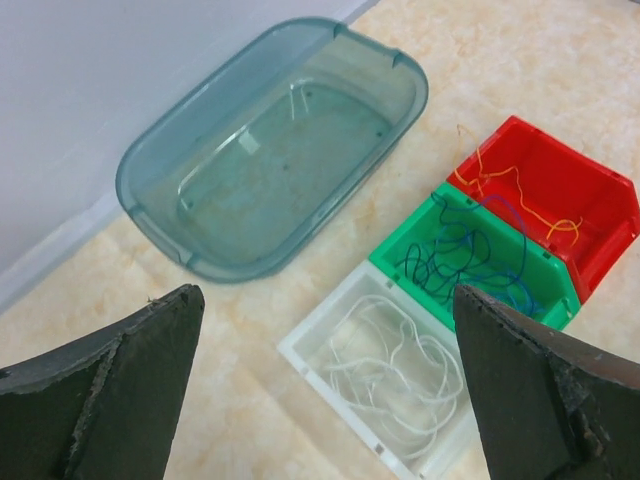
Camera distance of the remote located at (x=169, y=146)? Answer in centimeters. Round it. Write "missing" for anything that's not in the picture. missing
